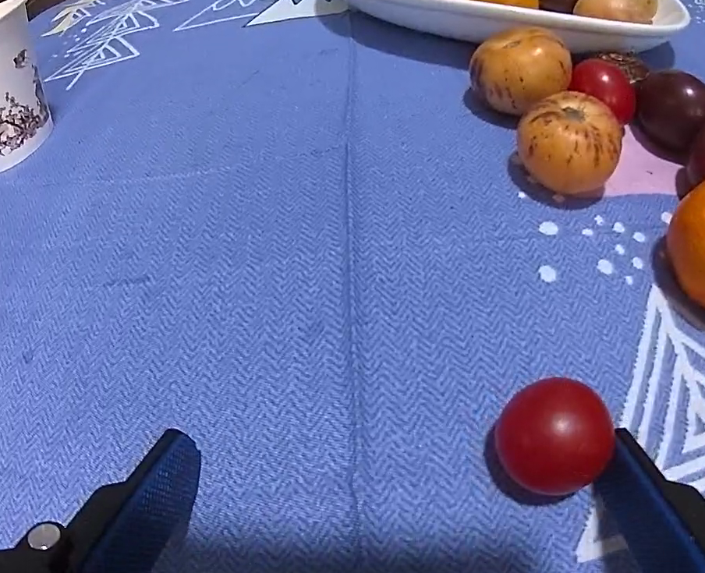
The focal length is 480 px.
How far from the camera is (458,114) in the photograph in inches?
7.78

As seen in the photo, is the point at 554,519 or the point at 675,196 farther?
the point at 675,196

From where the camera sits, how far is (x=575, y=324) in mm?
130

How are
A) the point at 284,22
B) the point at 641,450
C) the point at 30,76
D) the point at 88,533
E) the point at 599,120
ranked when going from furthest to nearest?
1. the point at 284,22
2. the point at 30,76
3. the point at 599,120
4. the point at 641,450
5. the point at 88,533

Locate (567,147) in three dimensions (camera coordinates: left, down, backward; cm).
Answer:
(-7.0, -4.7, -14.2)

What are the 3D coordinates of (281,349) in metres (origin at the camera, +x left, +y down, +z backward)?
(0.020, 0.017, -0.132)

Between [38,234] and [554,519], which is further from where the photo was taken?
[38,234]

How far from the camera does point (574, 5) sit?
24.4 centimetres

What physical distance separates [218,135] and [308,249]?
0.085 m

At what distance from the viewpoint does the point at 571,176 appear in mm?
146

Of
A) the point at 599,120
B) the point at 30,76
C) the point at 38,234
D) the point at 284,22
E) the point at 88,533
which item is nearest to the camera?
the point at 88,533

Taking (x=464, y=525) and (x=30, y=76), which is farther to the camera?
(x=30, y=76)

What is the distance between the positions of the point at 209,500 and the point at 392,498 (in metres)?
0.045

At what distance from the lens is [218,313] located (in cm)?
14.1

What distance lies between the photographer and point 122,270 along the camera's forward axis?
0.155 meters

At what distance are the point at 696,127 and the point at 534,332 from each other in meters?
0.126

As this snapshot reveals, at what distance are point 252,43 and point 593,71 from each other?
0.644 feet

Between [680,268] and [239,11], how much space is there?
1.075ft

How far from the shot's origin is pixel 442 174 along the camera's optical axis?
17.3 centimetres

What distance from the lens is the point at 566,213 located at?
0.157 m

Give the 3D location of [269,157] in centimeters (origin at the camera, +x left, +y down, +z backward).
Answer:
(3.4, -5.2, -18.7)

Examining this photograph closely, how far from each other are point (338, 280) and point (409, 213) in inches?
1.44

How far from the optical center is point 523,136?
0.154 meters
